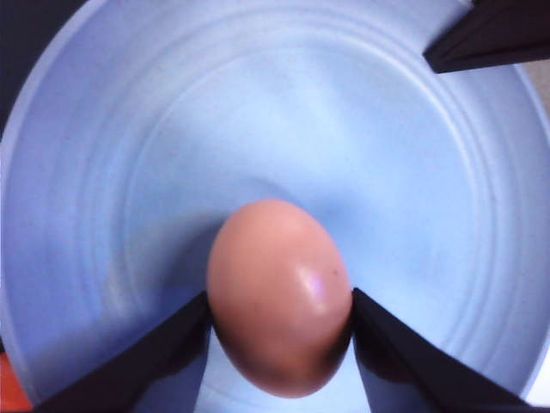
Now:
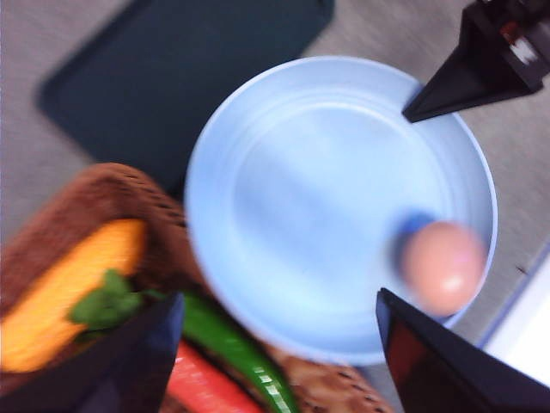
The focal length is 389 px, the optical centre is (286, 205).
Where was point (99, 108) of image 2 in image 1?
out of view
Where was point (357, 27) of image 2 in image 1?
out of view
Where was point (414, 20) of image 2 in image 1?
out of view
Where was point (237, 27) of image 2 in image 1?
out of view
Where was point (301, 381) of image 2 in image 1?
out of view
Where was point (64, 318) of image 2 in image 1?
out of view
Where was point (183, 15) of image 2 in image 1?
out of view
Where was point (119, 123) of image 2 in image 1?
out of view
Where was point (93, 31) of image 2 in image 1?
out of view
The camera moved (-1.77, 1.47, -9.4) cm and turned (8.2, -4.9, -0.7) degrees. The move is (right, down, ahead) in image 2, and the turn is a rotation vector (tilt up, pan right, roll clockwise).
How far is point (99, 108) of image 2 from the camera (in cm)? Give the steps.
In image 1: out of view, so can't triangulate
Depth by eye: about 36.6 cm
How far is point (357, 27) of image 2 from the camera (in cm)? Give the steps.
In image 1: out of view, so can't triangulate
Depth by eye: about 38.6 cm
